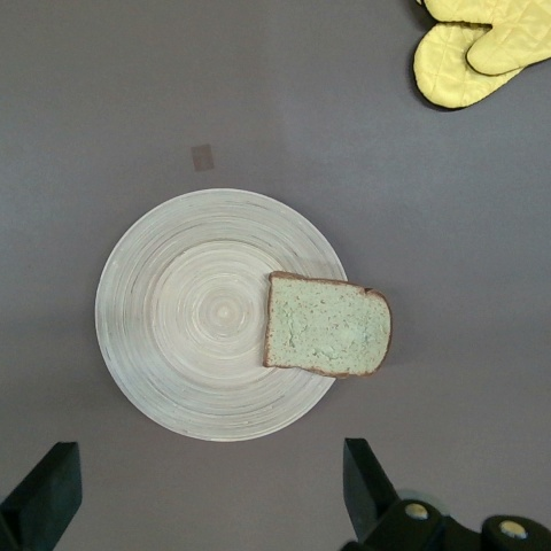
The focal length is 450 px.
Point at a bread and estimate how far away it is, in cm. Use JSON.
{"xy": [328, 326], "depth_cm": 50.6}
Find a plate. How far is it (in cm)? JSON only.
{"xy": [184, 286], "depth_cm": 54.4}
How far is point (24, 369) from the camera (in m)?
0.56
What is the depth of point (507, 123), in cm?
53.3
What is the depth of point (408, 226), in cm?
54.8
